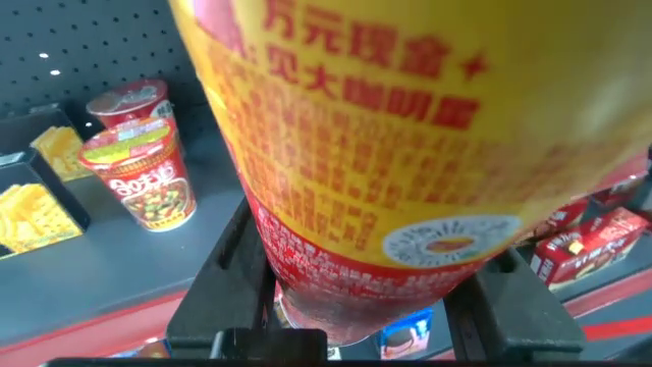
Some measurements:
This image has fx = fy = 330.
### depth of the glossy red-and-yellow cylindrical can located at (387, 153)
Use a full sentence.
The glossy red-and-yellow cylindrical can located at (387, 153) is at a depth of 1.6 in.

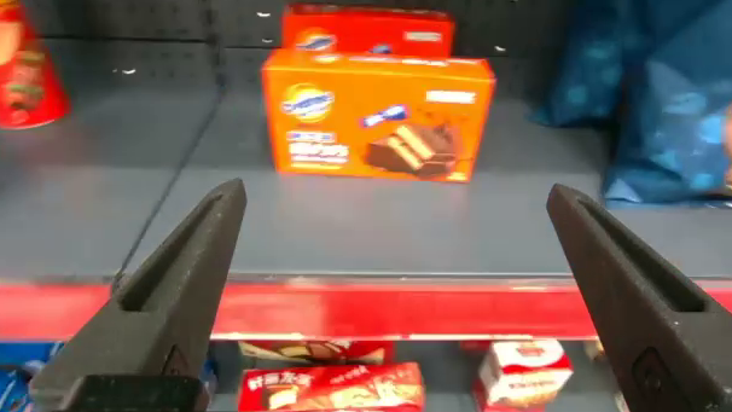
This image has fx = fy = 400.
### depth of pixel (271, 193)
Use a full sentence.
Pixel (271, 193) is at a depth of 13.2 in.

